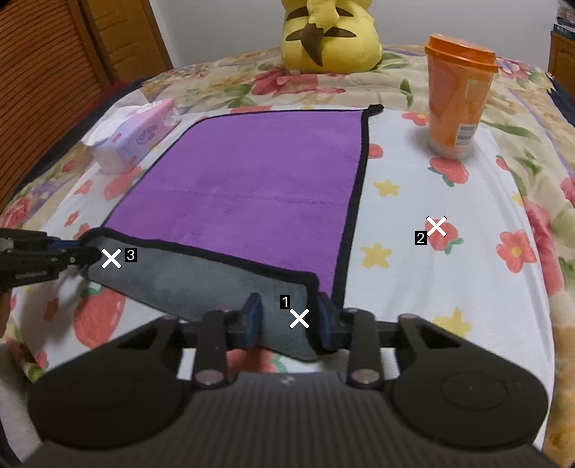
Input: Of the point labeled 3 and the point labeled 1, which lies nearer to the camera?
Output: Looks like the point labeled 1.
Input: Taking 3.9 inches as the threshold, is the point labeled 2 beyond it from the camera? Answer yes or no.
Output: Yes.
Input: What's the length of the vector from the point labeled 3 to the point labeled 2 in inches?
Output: Approximately 12.1 inches.
